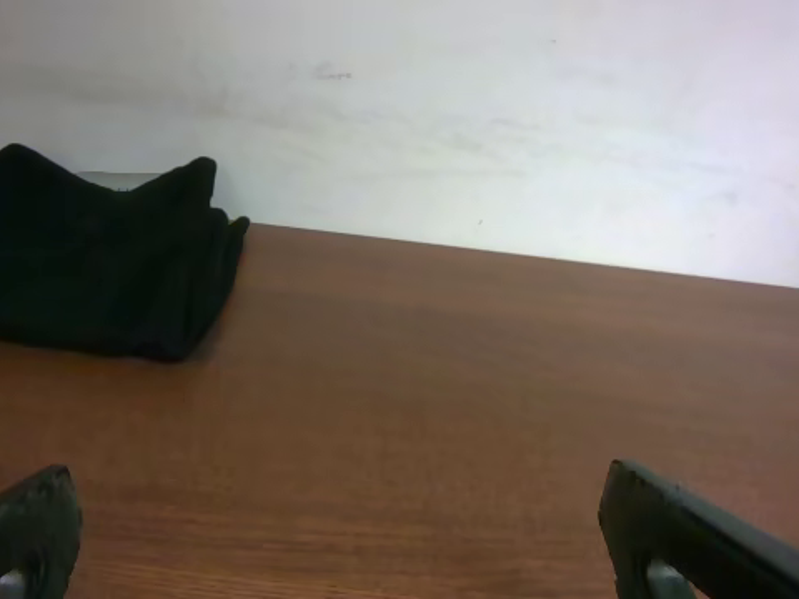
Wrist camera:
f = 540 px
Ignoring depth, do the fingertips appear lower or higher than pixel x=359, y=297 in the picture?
Lower
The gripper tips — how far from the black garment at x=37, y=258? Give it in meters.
Approximately 0.442 meters
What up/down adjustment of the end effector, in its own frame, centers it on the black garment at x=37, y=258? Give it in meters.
0.093 meters down
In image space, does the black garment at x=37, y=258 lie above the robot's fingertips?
Yes
